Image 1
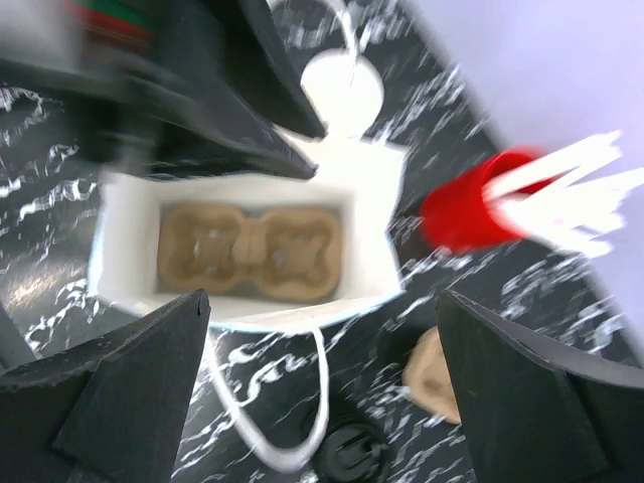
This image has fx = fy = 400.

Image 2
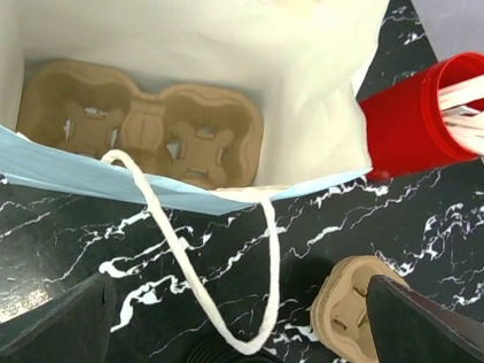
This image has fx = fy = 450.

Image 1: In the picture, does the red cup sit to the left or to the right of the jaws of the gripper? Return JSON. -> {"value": "right"}
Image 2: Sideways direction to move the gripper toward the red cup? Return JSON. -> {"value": "right"}
